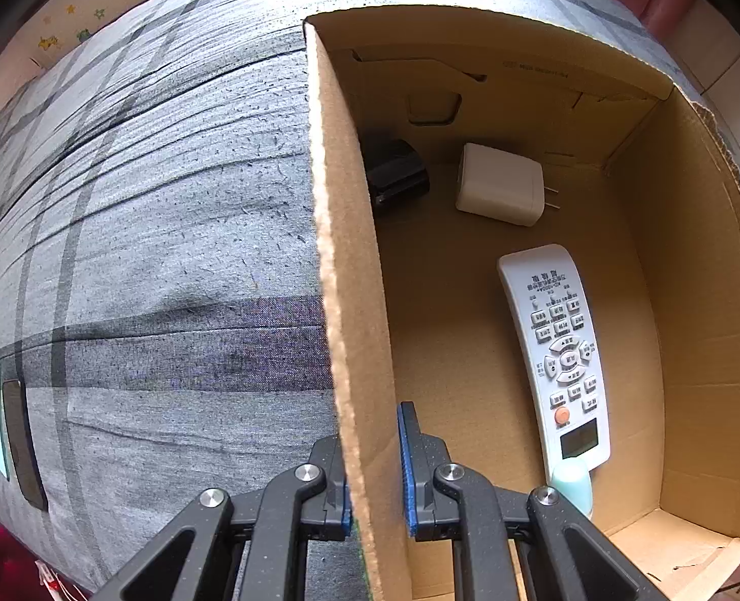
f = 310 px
Q1. If I drew a straight line from point [398, 101] to point [503, 429], how long would it be, in millimeters? No need to be exact.
A1. roughly 185 millimetres

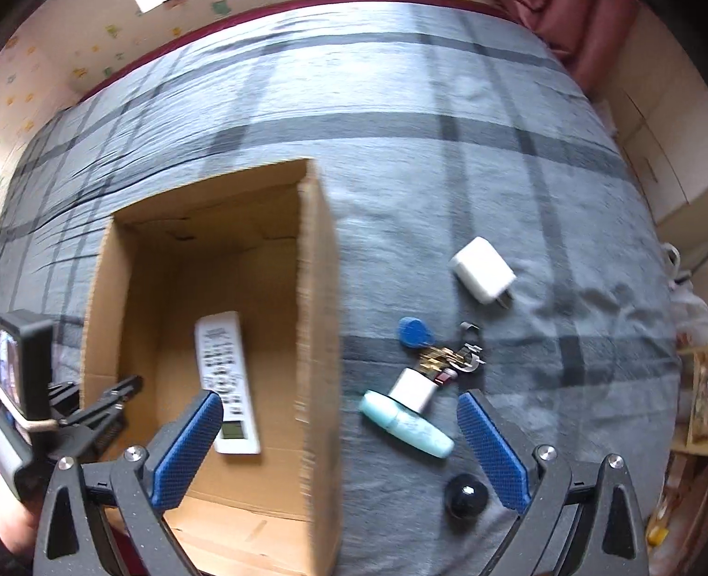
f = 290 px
Q2. If I drew a straight line from point [349, 208] to point [362, 430], how long would it be, in millimeters? No need to be exact.
A2. roughly 220 millimetres

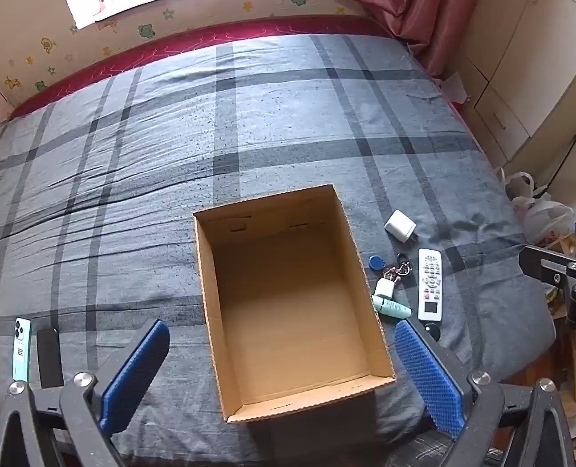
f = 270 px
Q3. If I drew a straight line from point [343, 352] to point [471, 218], how long would it be, in millimeters? No need to be exact.
A3. roughly 397 millimetres

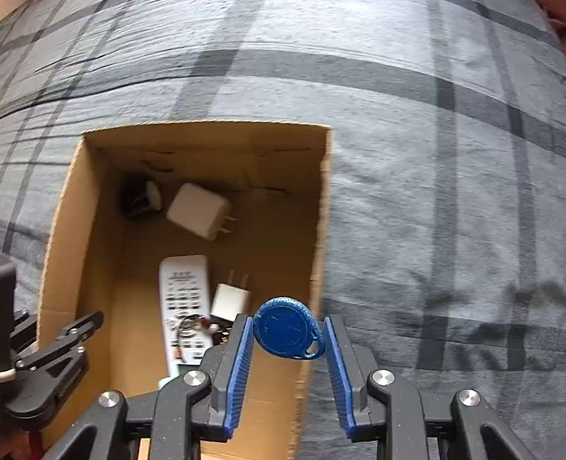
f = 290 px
Q4. If I drew a straight line from point [321, 55] to point [280, 107], how long would it be, in millimeters? No need to be exact.
A4. roughly 105 millimetres

